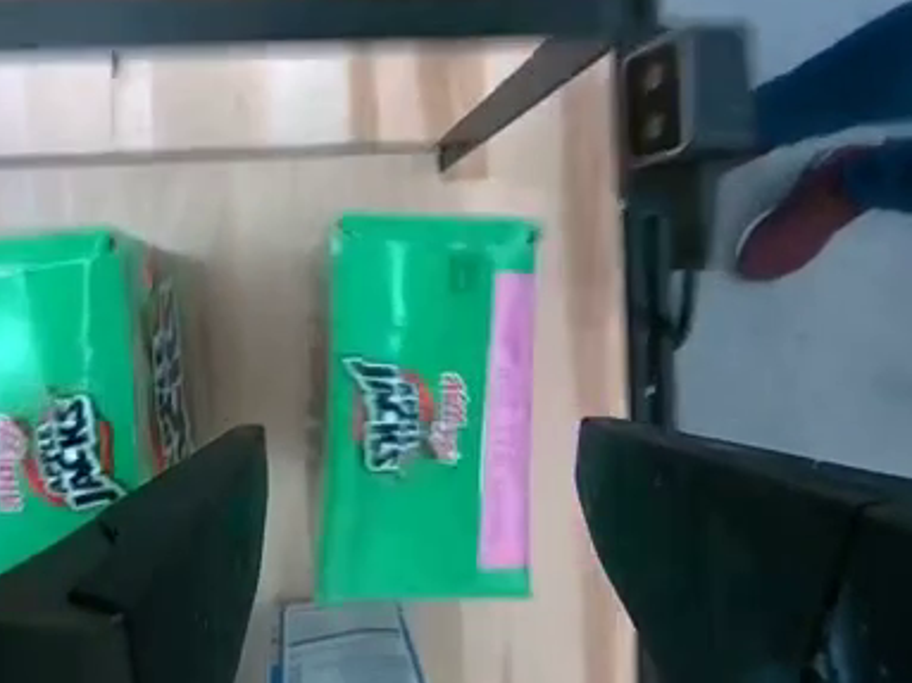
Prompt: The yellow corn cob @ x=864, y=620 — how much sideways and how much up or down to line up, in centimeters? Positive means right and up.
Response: Not in view.

